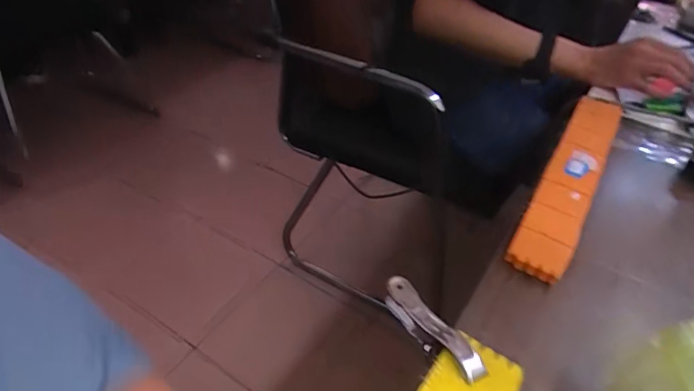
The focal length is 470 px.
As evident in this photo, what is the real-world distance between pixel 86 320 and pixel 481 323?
294 millimetres

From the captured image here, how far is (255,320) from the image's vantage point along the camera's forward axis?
1.292m

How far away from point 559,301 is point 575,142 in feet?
0.745

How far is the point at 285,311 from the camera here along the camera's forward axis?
50.23 inches

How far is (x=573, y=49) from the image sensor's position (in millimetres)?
669

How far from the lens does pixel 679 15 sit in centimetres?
85.1

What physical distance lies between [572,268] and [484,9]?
1.608 feet

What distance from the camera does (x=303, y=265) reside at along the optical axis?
4.288 feet

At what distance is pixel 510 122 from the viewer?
0.834m

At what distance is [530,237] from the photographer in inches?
17.41

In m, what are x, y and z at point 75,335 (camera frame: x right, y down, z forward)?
(-0.150, 0.077, 0.258)

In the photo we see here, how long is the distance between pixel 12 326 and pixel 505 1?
0.789 m

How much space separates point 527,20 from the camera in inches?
30.96

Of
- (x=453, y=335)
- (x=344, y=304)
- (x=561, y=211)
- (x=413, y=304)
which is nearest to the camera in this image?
(x=453, y=335)

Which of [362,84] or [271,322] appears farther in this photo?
[271,322]

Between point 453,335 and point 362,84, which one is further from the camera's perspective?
point 362,84

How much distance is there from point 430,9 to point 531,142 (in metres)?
0.339

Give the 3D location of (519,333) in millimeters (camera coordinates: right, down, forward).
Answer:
(142, 113, 384)

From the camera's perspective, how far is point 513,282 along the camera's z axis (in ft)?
1.390

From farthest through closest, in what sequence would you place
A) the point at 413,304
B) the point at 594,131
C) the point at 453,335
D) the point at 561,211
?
the point at 594,131
the point at 561,211
the point at 413,304
the point at 453,335

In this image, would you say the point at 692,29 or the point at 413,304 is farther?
the point at 692,29

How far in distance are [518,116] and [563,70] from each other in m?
0.136

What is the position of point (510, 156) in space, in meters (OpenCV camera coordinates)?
(0.325, -0.078, 0.926)
